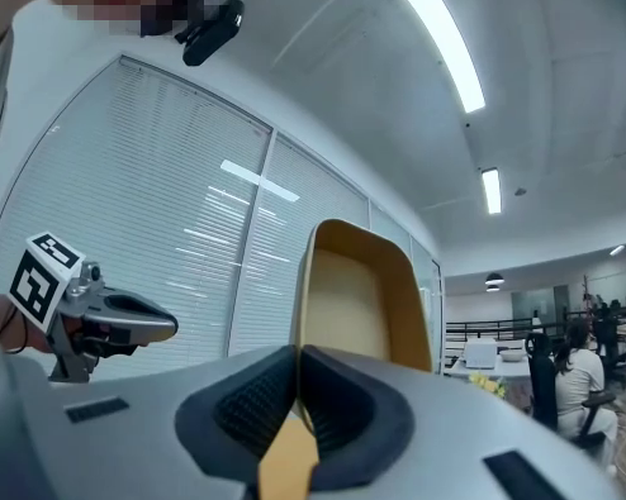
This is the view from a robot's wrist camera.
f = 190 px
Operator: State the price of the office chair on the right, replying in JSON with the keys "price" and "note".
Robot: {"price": null, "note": "The chair's price can't be told from the photo."}
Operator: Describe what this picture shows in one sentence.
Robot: A gripper with dark, textured fingertips holds a tan, rounded box-like object in an office-like room with blinds behind glass panels, another gripper device bearing a printed marker on the left, and a person seated in the background on the right.
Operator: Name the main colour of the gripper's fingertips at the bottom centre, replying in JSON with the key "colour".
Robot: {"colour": "black"}
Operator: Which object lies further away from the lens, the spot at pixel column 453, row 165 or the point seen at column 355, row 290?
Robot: The spot at pixel column 453, row 165.
